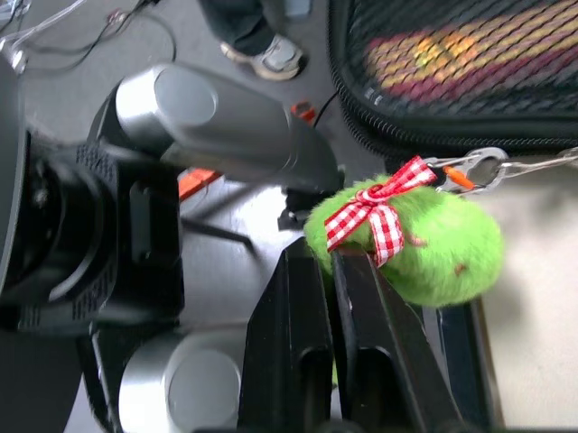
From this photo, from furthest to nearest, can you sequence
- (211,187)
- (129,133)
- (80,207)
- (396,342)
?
1. (211,187)
2. (129,133)
3. (80,207)
4. (396,342)

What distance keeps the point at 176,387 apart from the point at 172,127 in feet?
0.654

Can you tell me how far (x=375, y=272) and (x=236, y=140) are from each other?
286 millimetres

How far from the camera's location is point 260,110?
0.365 meters

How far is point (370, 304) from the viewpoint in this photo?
6.9cm

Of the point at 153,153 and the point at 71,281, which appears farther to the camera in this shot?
the point at 153,153

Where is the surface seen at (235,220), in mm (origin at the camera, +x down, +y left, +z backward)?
(13, 144, -1033)

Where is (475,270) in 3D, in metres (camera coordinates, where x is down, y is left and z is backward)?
(0.015, -0.054, -0.101)

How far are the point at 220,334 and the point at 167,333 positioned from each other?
4.2 cm

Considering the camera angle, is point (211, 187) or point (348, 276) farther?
point (211, 187)

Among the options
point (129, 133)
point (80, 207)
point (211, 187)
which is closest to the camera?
point (80, 207)

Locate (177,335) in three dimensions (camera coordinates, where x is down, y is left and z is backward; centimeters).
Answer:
(9.3, 8.4, -27.7)

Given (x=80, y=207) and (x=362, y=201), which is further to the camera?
(x=80, y=207)

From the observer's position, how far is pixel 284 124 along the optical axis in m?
0.395

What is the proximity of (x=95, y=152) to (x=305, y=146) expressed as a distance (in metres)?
0.240

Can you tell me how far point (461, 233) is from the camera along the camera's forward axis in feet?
0.326

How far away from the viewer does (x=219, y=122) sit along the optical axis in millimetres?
323

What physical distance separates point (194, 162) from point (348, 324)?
294 mm

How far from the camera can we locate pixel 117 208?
253mm

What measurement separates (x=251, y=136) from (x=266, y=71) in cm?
85.0

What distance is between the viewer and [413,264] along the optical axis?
3.83 inches

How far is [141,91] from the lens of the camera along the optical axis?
11.16 inches

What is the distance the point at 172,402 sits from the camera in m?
0.242
